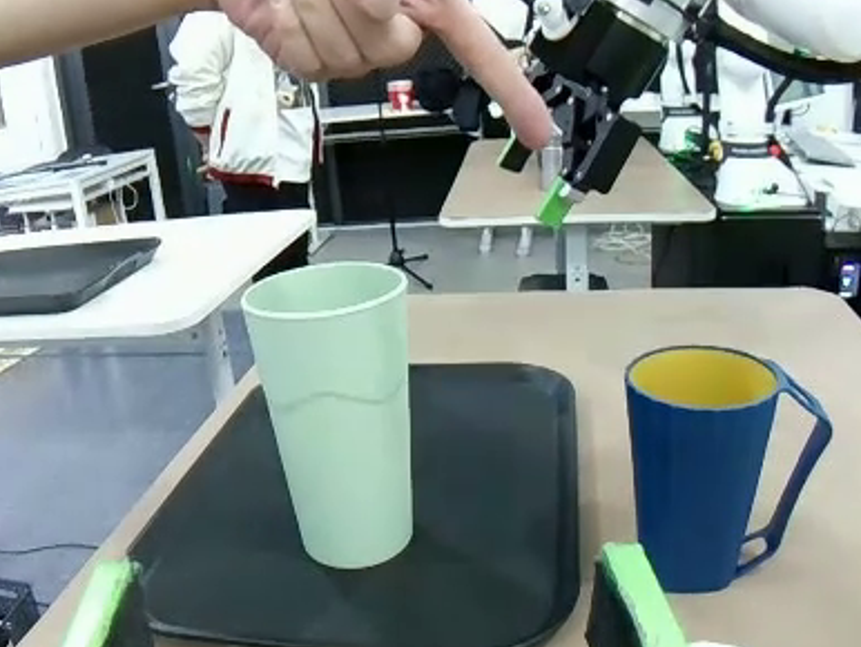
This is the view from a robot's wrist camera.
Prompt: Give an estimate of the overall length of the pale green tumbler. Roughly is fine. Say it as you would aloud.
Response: One hundred seventy millimetres

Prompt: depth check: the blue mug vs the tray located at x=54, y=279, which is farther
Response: The tray

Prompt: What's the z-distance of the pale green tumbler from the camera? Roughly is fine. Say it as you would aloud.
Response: Three hundred eighty-three millimetres

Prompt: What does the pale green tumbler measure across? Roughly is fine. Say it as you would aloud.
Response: Seventy-three millimetres

